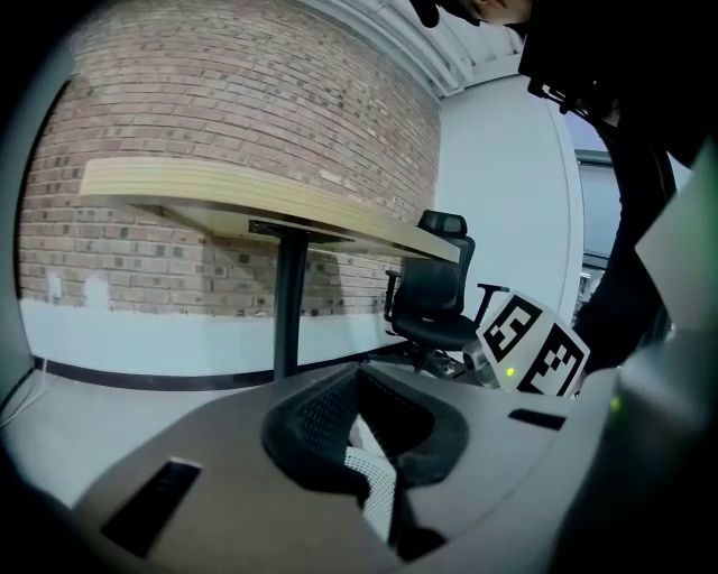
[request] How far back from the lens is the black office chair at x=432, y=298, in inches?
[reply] Roughly 44.9 inches from the viewpoint.
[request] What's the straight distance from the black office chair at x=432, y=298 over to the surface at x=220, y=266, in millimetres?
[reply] Around 1242 millimetres.
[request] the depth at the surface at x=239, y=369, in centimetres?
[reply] Close to 66.5 centimetres.
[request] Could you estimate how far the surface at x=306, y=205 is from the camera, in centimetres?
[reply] Estimated at 15.5 centimetres.
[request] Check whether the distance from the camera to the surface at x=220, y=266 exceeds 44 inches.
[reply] No
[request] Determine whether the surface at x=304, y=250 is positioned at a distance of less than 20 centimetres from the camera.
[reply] No
